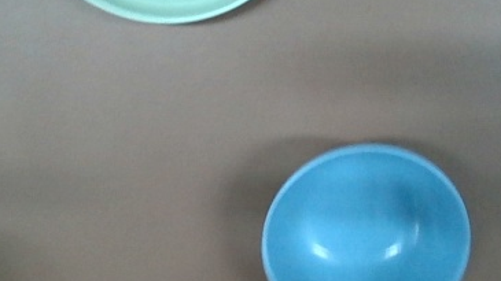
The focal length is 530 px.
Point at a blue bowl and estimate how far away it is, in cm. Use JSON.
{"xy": [365, 241], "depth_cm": 39.7}
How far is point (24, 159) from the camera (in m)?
0.40
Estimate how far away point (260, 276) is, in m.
0.42
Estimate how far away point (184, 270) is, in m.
0.42
